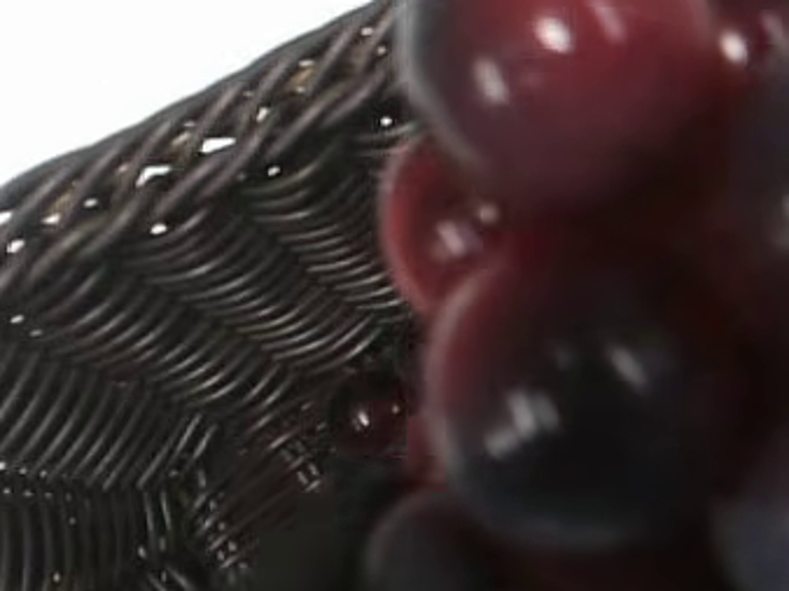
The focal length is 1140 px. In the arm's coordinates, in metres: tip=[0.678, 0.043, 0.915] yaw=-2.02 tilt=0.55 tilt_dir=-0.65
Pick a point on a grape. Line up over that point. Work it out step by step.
Grape: pixel (745, 316)
Going straight down, the gripper lands at: (579, 533)
Offset right in the image ≈ 0.007 m
Offset up in the image ≈ 0.019 m
Image right, in the arm's axes = (cos(yaw), sin(yaw)) = (cos(-2.02), sin(-2.02)) = (-0.434, -0.901)
Image up, in the arm's axes = (-sin(yaw), cos(yaw)) = (0.901, -0.434)
Move = offset right * image right + offset up * image up = 0.007 * (-0.434, -0.901) + 0.019 * (0.901, -0.434) = (0.014, -0.015) m
New position = tip + move = (0.678, 0.043) + (0.014, -0.015) = (0.692, 0.028) m
Length of the move = sqrt(0.014^2 + (-0.015)^2) = 0.021 m
Already lined up (within 0.02 m)? 0.021 >= 0.02, so no
